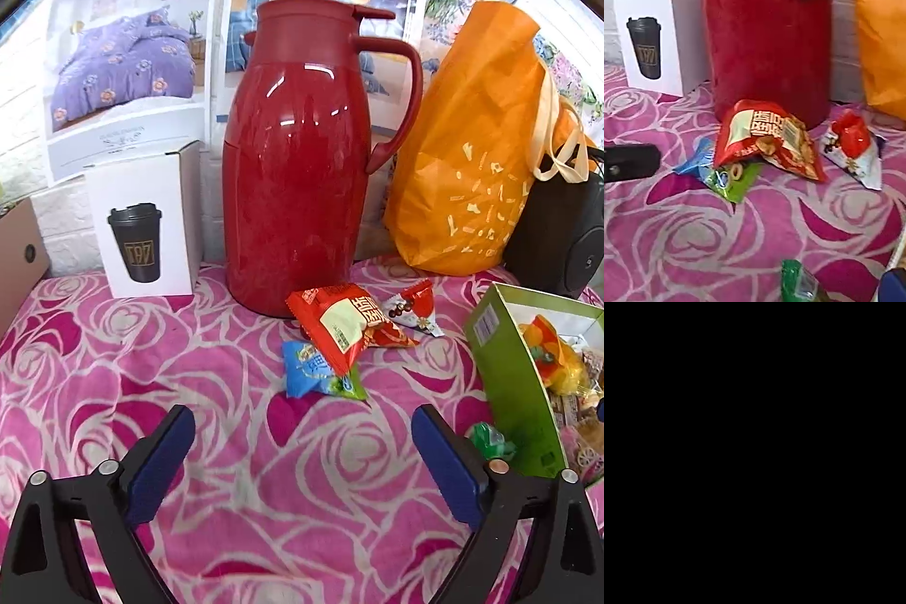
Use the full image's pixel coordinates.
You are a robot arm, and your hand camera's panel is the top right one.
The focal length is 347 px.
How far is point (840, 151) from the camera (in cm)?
28.2
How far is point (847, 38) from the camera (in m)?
0.376
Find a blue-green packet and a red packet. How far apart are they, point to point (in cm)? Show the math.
Blue-green packet: pixel (726, 175), depth ~ 28.2 cm
Red packet: pixel (769, 142), depth ~ 27.8 cm
Gap across the image ~ 4.4 cm
Depth gap = 28.2 - 27.8 = 0.4 cm
Straight-line distance = sqrt(gap across the image**2 + depth gap**2) = sqrt(4.4**2 + 0.4**2) = 4.4 cm
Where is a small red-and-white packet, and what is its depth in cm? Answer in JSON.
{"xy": [851, 144], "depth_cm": 26.9}
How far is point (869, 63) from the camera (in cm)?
27.4
